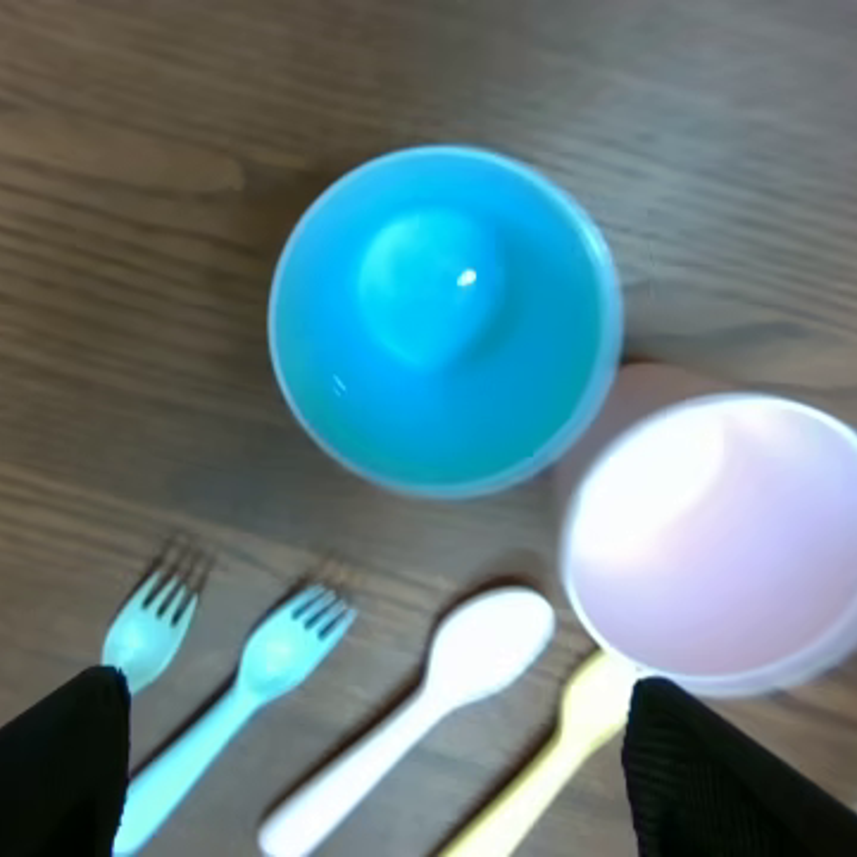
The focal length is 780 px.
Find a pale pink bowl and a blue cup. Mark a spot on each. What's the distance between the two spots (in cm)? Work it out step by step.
Pale pink bowl: at (739, 510), depth ≈ 23.5 cm
Blue cup: at (446, 313), depth ≈ 24.7 cm
Difference across the image ≈ 10.8 cm
Depth difference = 24.7 − 23.5 = 1.2 cm
Distance = √(difference across the image² + depth difference²) = √(10.8² + 1.2²) = 10.9 cm
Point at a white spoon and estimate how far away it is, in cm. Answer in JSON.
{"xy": [501, 627], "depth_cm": 27.3}
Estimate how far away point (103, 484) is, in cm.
27.6
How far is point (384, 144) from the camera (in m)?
0.238
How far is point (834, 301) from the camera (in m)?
0.245
